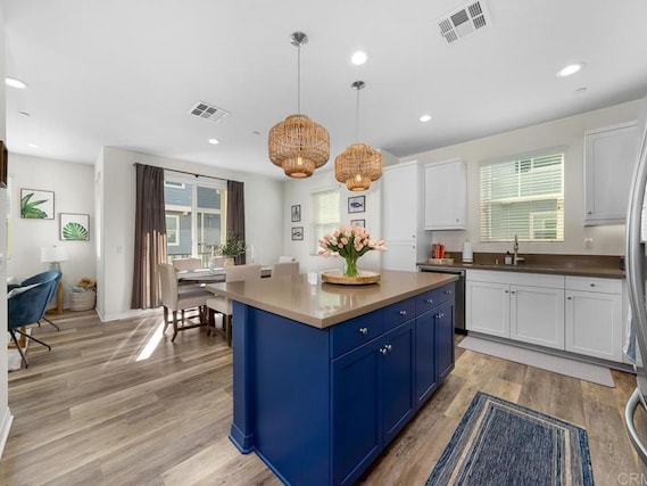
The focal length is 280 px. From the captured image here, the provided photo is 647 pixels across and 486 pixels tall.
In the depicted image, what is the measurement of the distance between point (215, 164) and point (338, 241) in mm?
4282

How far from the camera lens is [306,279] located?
247 cm

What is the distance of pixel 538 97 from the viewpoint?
10.1 ft

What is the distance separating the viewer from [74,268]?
504 cm

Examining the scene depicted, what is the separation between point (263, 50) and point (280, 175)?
420 centimetres

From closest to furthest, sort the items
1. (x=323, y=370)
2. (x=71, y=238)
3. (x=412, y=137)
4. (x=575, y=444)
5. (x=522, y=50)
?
(x=323, y=370)
(x=575, y=444)
(x=522, y=50)
(x=412, y=137)
(x=71, y=238)

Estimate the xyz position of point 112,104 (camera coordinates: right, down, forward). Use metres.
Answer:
(-2.34, -1.53, 2.96)

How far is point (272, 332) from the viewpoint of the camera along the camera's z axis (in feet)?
5.07

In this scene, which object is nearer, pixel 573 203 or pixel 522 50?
pixel 522 50

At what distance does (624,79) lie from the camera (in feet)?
9.05

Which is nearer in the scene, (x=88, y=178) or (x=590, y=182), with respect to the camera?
(x=590, y=182)

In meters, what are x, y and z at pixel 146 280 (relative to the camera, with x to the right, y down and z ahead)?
(-3.05, 0.64, 4.63)

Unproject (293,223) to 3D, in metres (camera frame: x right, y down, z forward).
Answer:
(-0.74, -0.47, 6.69)

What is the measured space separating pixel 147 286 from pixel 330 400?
4565 millimetres

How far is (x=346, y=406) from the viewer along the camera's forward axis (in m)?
1.33

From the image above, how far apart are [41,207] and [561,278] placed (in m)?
7.76

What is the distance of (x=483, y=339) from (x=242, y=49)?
412 centimetres

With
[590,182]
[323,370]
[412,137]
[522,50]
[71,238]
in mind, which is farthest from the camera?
[71,238]

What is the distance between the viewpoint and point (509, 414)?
6.98 feet

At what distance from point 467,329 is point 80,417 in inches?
160

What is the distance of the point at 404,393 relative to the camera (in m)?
1.83

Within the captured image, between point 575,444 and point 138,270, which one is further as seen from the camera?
point 138,270

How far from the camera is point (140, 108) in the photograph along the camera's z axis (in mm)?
3089
